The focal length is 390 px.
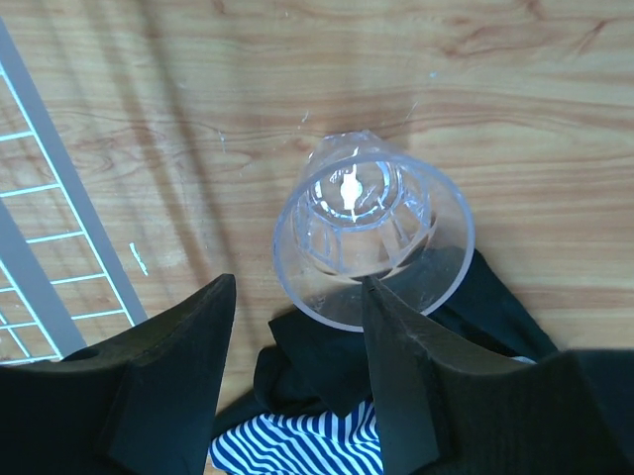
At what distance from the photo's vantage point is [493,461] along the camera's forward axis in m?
0.049

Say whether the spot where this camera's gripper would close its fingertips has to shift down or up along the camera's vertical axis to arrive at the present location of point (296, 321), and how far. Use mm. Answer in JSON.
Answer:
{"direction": "down", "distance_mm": 40}

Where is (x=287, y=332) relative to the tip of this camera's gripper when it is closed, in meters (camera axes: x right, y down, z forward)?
(-0.012, 0.048, 0.116)

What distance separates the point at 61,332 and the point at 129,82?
0.136 meters

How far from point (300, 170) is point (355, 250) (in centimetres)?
5.9

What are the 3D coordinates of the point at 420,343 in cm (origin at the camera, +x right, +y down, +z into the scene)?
(2.3, 2.3, 8.2)

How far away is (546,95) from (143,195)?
0.247m

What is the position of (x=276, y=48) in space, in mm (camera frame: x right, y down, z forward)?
(-20, -100, 205)

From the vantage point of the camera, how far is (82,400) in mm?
51

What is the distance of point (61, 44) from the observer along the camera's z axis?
0.202 metres

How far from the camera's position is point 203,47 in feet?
0.669

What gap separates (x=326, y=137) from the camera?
0.226m

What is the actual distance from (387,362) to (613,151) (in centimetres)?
22.9

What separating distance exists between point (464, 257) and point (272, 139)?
0.413 ft

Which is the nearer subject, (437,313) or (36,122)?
(36,122)

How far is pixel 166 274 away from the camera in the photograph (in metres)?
0.267

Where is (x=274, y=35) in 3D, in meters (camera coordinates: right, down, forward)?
(-0.021, -0.106, 0.202)

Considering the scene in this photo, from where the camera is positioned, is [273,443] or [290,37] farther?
[273,443]

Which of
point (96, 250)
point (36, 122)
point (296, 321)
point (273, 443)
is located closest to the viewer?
point (36, 122)

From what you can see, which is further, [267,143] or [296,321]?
[296,321]

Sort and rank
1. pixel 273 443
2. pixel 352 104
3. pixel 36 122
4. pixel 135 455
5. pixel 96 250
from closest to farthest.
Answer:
1. pixel 135 455
2. pixel 36 122
3. pixel 96 250
4. pixel 352 104
5. pixel 273 443

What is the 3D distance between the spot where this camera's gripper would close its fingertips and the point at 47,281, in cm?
10.0

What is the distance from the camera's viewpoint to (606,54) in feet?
0.683

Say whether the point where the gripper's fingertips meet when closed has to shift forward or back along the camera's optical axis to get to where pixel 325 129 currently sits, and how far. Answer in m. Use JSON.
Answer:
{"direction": "forward", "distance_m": 0.075}

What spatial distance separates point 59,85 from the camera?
8.31 inches

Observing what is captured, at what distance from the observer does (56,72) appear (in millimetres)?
208

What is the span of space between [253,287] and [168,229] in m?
0.070
